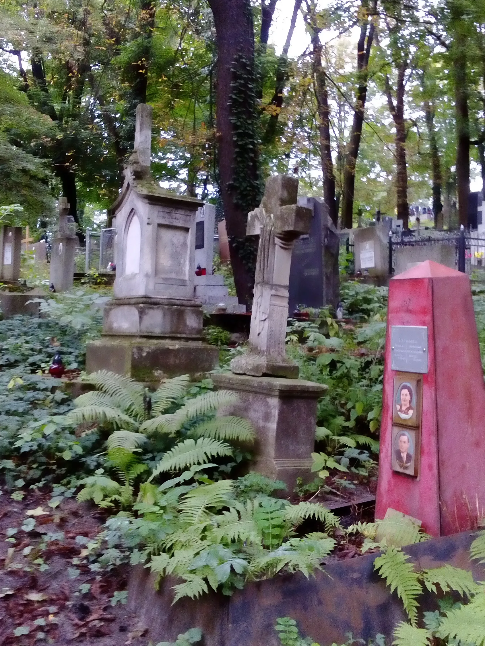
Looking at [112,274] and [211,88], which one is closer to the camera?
[211,88]

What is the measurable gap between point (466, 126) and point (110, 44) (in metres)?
9.29

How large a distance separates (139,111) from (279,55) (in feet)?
29.4

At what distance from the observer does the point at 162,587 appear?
10.5 ft

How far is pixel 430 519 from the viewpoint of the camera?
3.45m

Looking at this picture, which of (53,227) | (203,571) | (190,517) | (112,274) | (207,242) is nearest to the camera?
(203,571)

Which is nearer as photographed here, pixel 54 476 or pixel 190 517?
pixel 190 517

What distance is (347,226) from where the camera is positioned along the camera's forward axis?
2211 cm

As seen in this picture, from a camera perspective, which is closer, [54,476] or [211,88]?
[54,476]

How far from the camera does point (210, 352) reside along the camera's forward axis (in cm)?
647

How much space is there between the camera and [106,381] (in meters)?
5.17

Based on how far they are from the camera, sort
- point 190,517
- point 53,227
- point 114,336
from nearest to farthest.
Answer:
point 190,517, point 114,336, point 53,227

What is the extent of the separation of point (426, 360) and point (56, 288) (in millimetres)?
11812

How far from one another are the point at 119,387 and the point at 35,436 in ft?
2.80

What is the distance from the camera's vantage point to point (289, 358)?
5057 mm

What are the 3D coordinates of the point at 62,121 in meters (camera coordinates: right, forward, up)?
(-6.92, 23.51, 7.74)

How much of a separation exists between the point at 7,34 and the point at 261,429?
16.3m

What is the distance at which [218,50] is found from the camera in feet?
32.3

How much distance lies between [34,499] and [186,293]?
3132mm

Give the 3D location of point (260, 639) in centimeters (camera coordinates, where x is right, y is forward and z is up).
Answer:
(8, 283, -146)

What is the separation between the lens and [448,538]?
10.9ft

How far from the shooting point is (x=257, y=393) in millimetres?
4660

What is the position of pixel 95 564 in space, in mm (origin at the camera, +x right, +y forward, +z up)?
(-862, 3621, -1423)
